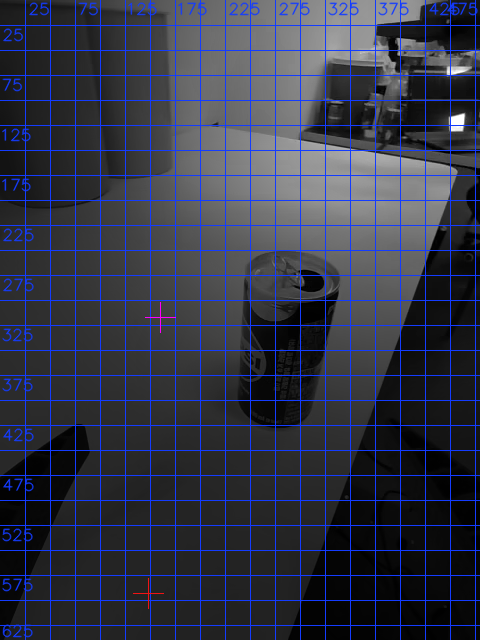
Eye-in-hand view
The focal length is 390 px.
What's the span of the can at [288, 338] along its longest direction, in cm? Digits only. 11.2
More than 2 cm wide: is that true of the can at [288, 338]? yes
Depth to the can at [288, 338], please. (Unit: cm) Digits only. 21.1
